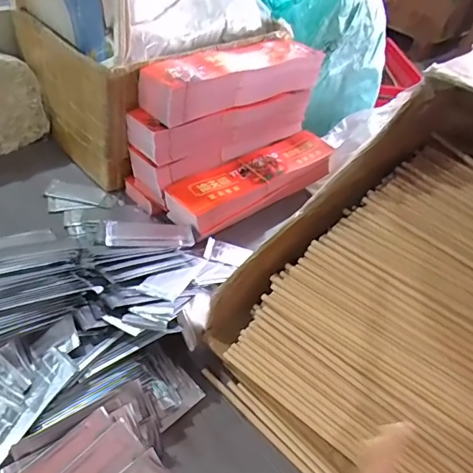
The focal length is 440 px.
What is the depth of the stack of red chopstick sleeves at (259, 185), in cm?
75.9
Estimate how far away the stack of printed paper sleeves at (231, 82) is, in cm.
70.4
